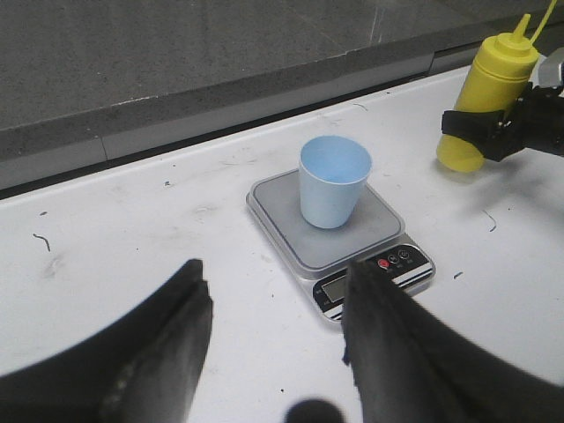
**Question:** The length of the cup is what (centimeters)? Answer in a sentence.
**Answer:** The estimate for the length of the cup is 9.9 centimeters.

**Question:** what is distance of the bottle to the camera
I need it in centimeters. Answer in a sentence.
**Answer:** The depth at the bottle is 46.7 centimeters.

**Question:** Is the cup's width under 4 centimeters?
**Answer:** no

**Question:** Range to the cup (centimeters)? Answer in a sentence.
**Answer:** Seen from the camera, the cup lies at a depth of 47.9 centimeters.

